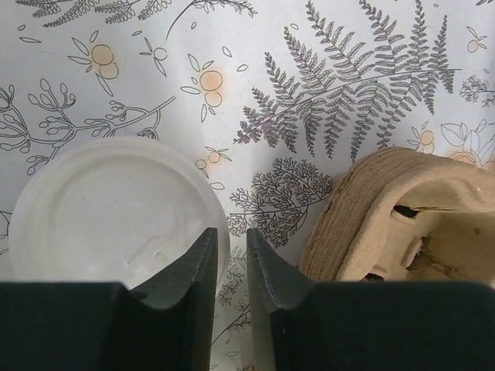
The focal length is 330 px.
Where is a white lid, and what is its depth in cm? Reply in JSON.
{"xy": [119, 205], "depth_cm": 17.9}
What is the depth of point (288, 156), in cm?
20.9
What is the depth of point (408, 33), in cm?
20.8
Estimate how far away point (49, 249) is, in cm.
17.8
